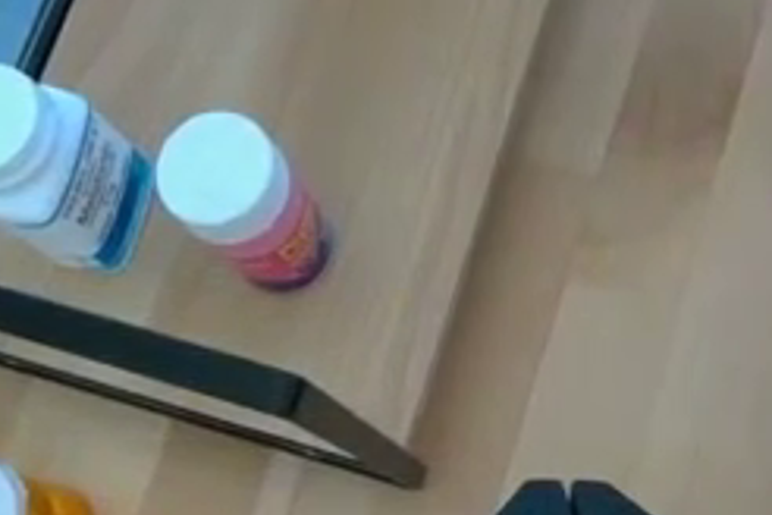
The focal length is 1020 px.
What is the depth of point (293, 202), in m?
0.336
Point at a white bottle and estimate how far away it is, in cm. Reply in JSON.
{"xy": [48, 168], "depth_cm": 33.3}
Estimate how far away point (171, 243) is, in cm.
40.0
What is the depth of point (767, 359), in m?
0.406
